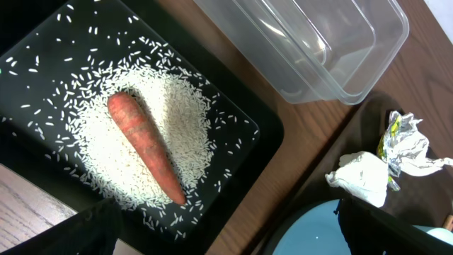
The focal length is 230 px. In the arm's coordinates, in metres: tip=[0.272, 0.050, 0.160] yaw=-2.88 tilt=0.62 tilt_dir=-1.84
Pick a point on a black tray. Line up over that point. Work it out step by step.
Black tray: at (24, 149)
Spot straight below the gripper: (174, 168)
Error right in the image ~ -0.136 m
Error up in the image ~ 0.020 m
Image right, in the arm's axes = (cos(yaw), sin(yaw)) = (cos(-2.88), sin(-2.88)) = (-0.966, -0.259)
Image up, in the arm's axes = (-sin(yaw), cos(yaw)) = (0.259, -0.966)
Move = error right * image right + error up * image up = -0.136 * (-0.966, -0.259) + 0.020 * (0.259, -0.966) = (0.137, 0.016) m
New position = tip + move = (0.272, 0.050) + (0.137, 0.016) = (0.409, 0.066) m
Length of the move = sqrt(0.137**2 + 0.016**2) = 0.138 m
Lined up before moving (within 0.02 m)? 0.138 >= 0.02, so no
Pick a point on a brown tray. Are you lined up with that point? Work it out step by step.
Brown tray: at (419, 205)
Spot straight below the gripper: (174, 168)
Error right in the image ~ 0.398 m
Error up in the image ~ -0.069 m
Image right, in the arm's axes = (cos(yaw), sin(yaw)) = (cos(-2.88), sin(-2.88)) = (-0.966, -0.259)
Image up, in the arm's axes = (-sin(yaw), cos(yaw)) = (0.259, -0.966)
Move = error right * image right + error up * image up = 0.398 * (-0.966, -0.259) + (-0.069) * (0.259, -0.966) = (-0.402, -0.036) m
New position = tip + move = (0.272, 0.050) + (-0.402, -0.036) = (-0.130, 0.014) m
Length of the move = sqrt((-0.402)**2 + (-0.036)**2) = 0.404 m
Lined up (within 0.02 m)? 0.404 >= 0.02, so no
